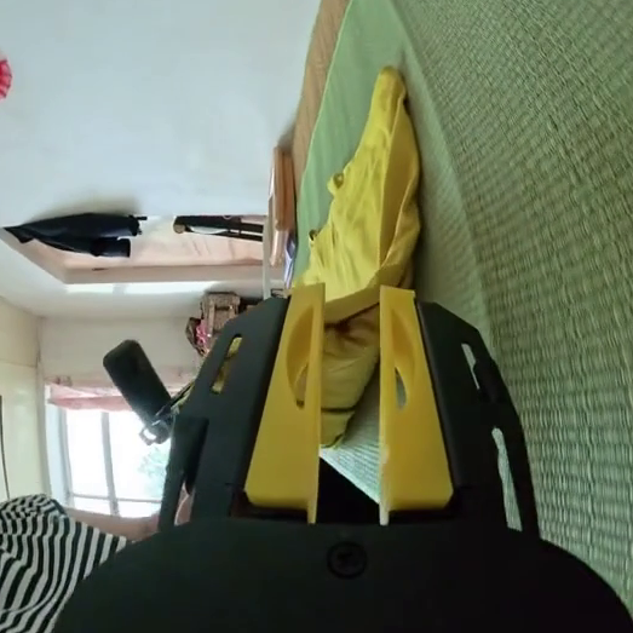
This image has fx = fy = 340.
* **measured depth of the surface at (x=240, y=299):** 271.0 cm
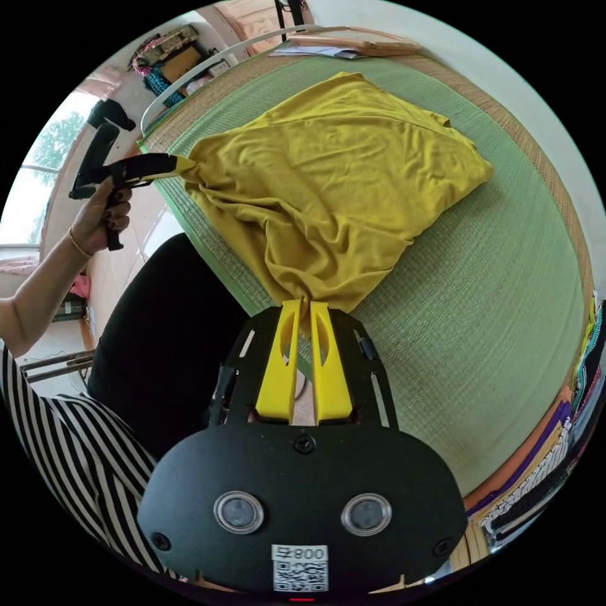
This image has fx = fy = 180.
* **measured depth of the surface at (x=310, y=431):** 4.8 cm
